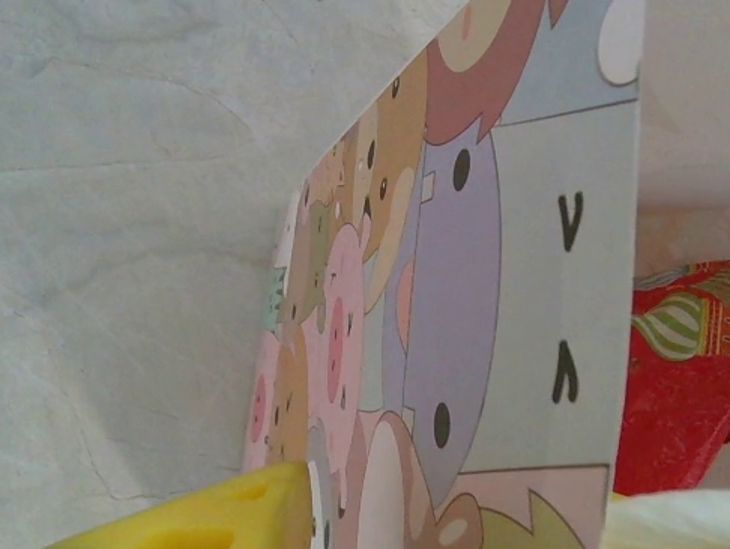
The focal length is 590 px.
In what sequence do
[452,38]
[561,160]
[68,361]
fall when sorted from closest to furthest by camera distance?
1. [561,160]
2. [452,38]
3. [68,361]

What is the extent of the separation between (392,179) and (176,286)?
212 millimetres

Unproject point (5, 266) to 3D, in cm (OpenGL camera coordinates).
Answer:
(-16.4, 0.3, -27.5)

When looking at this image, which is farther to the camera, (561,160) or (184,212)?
(184,212)

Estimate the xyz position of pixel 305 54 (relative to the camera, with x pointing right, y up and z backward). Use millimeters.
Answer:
(-31, 117, -316)

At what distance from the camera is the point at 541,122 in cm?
6.2

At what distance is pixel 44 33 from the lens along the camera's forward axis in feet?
0.92

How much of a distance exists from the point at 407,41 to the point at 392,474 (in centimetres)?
29.2

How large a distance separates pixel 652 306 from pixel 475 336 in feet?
0.35

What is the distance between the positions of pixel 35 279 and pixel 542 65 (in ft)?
0.91

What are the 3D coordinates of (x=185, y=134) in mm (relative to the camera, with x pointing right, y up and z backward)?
(-89, 70, -298)

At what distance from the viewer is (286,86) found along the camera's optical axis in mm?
313

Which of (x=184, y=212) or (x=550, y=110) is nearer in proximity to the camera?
(x=550, y=110)

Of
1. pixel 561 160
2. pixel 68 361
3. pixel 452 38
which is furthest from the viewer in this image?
pixel 68 361

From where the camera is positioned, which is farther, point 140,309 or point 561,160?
point 140,309

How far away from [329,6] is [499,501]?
0.31 m

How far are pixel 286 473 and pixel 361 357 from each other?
0.04 meters

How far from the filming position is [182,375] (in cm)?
29.5

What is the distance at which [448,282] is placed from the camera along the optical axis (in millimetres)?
80

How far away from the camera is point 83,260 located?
284 mm

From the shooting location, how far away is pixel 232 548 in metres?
0.07

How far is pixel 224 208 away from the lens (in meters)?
0.30

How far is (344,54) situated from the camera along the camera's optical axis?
32.2cm
